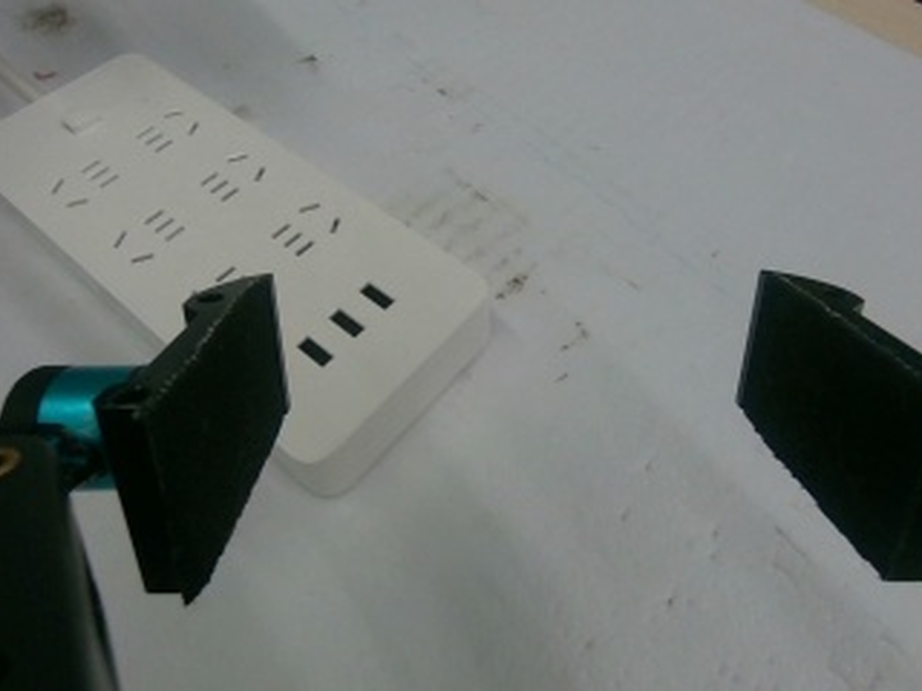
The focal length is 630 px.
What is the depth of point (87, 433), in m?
0.08
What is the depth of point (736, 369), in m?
0.23
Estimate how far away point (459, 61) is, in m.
0.33
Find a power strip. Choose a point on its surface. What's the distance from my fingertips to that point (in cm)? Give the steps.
Where the fingertips would meet: at (512, 381), depth ≈ 11.2 cm
Power strip: at (177, 202), depth ≈ 23.3 cm
Ahead = object depth - fingertip depth = 23.3 - 11.2 = 12.1 cm
Right of the fingertips ≈ -11.5 cm
Down from the fingertips ≈ -6.0 cm
Straight-line distance = √(ahead² + right² + down²) = √(12.1² + (-11.5)² + (-6.0)²) = 17.7 cm
